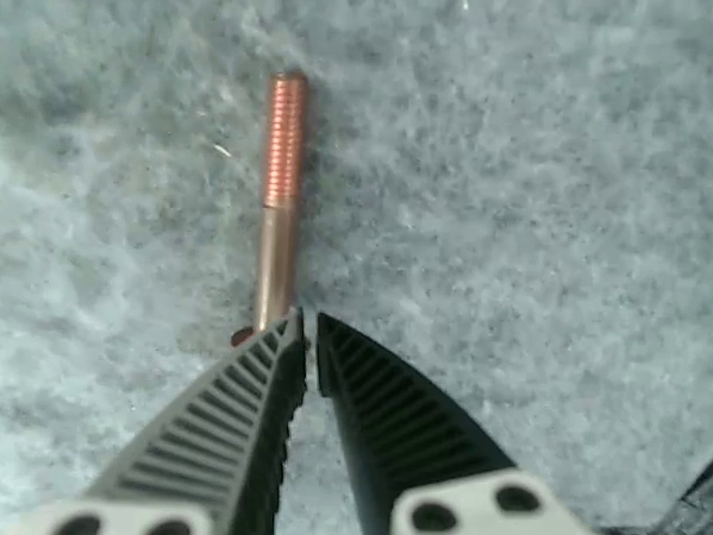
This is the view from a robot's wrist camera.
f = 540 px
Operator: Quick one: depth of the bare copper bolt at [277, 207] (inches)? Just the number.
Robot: 5.1
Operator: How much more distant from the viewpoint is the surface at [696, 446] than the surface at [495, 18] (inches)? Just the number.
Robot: 1.6
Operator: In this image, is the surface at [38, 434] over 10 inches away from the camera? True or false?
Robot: False
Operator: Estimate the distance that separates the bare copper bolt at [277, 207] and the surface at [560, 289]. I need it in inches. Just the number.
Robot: 3.0
